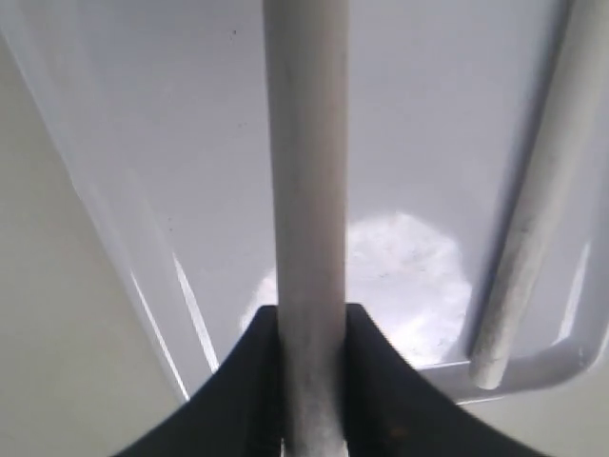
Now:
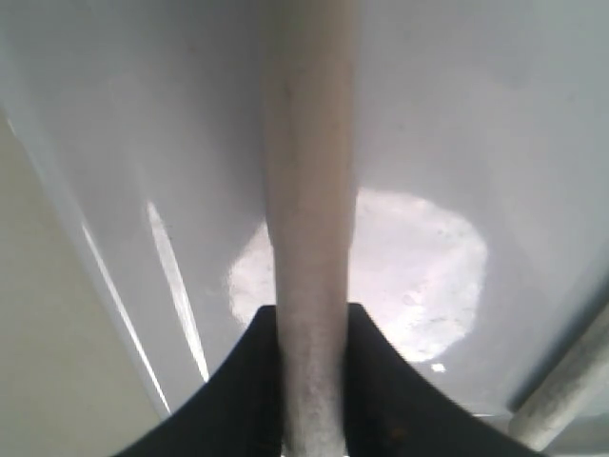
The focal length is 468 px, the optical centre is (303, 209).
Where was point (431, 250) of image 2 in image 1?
[365, 216]
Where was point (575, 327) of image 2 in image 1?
[492, 268]
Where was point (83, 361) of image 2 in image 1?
[111, 356]
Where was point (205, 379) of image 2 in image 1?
[212, 360]
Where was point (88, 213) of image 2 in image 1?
[111, 218]
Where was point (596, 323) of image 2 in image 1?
[502, 258]
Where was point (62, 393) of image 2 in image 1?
[95, 393]
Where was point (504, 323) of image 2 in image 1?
[437, 271]
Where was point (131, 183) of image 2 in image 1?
[141, 190]
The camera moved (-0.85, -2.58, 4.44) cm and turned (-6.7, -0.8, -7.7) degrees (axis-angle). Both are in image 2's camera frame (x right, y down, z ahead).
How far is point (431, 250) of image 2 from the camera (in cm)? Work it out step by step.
Match in image 1: (365, 216)
Lens distortion: small
Corrected for the turn = (365, 216) rotated by (6.7, 0.8, 7.7) degrees = (374, 170)
Disparity in y = 170 - 250 = -80 px
Pixels from centre = 170 - 209 = -39 px
Depth = (focal length · move down - pixels from centre · move ahead) / disparity = (468 · (-2.58) - (-39) · 4.44) / (-80) = (-1207.44 - (-173.16)) / (-80) = -1034.28 / (-80) = 12.9 cm
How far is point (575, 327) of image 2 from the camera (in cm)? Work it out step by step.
Match in image 1: (492, 268)
Lens distortion: small
Corrected for the turn = (492, 268) rotated by (6.7, 0.8, 7.7) degrees = (492, 238)
Disparity in y = 238 - 327 = -89 px
Pixels from centre = 238 - 209 = 29 px
Depth = (focal length · move down - pixels from centre · move ahead) / disparity = (468 · (-2.58) - 29 · 4.44) / (-89) = (-1207.44 - 128.76) / (-89) = -1336.2 / (-89) = 15.0 cm
